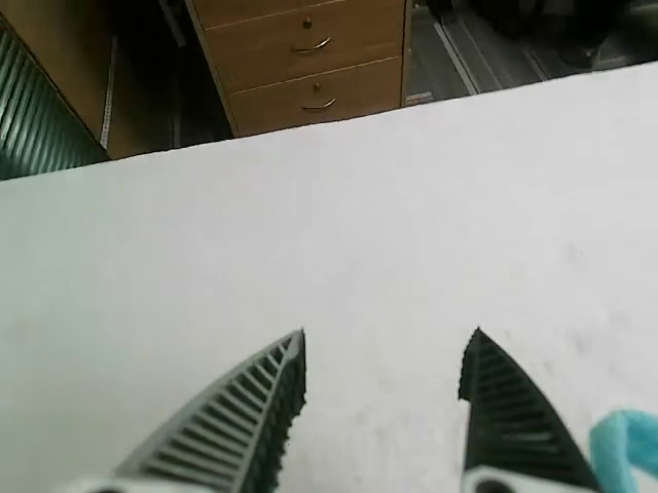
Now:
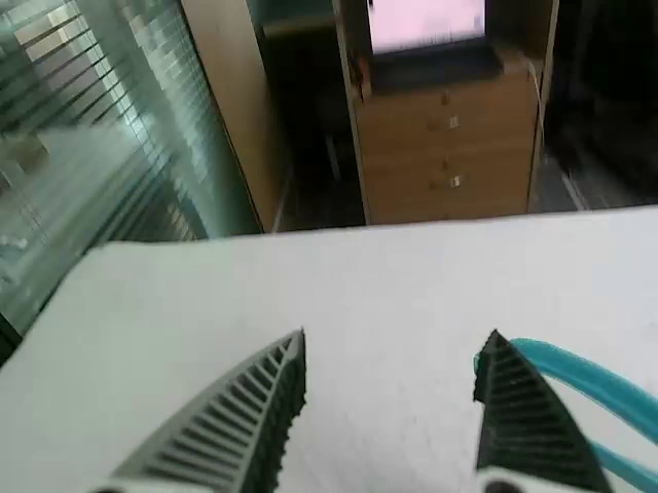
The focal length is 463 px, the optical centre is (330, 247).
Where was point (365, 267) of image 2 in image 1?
[207, 211]
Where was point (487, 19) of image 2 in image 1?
out of view
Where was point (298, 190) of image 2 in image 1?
[132, 69]
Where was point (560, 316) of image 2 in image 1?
[468, 250]
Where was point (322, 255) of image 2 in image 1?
[141, 199]
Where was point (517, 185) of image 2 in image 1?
[390, 40]
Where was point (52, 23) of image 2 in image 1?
out of view
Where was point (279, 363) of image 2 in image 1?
on the gripper
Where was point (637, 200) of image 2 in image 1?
[509, 43]
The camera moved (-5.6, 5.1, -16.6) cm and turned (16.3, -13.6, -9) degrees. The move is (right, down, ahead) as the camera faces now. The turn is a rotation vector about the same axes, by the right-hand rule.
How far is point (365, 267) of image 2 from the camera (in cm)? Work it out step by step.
In image 1: (207, 211)
Lens distortion: small
Without the rotation = (207, 211) rotated by (-16.3, 13.6, 9) degrees = (316, 333)
Parallax in y = 333 − 267 = 66 px
Pixels from centre = 333 − 247 = 86 px
Depth = (focal length × move down − pixels from centre × move ahead) / parallax = (463 × 5.1 − 86 × (-16.6)) / 66 = (2361.3 − (-1427.6)) / 66 = 3788.9 / 66 = 57.4 cm
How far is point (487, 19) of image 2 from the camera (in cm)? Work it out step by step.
In image 1: out of view, so can't triangulate
Estimated depth ≈ 129.0 cm
